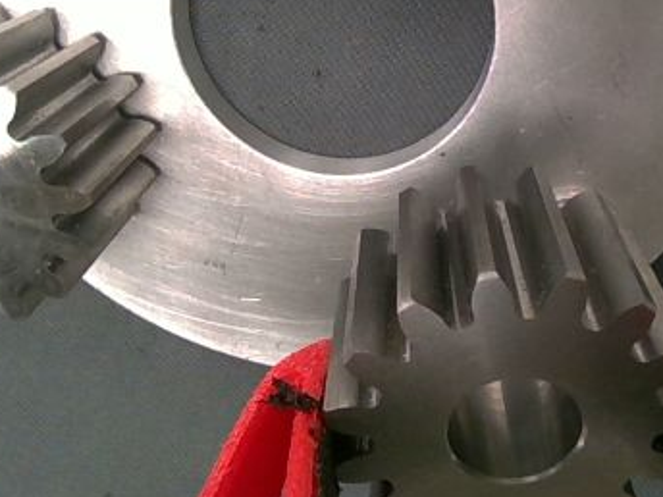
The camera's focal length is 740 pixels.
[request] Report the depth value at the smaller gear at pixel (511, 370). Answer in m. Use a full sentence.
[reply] The camera is separated from the smaller gear at pixel (511, 370) by 0.078 m.
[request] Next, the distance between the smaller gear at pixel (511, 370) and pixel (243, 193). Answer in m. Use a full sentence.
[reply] As the crow flies, the smaller gear at pixel (511, 370) to pixel (243, 193) is 0.067 m.
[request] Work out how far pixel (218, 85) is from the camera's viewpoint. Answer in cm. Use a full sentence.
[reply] From the lens, pixel (218, 85) is about 12.9 cm away.
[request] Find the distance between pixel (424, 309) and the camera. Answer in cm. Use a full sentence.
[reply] Along the camera's viewing axis, pixel (424, 309) is 7.5 cm out.
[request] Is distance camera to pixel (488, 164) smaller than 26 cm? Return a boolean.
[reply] True
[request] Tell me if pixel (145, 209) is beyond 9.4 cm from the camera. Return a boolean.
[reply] True
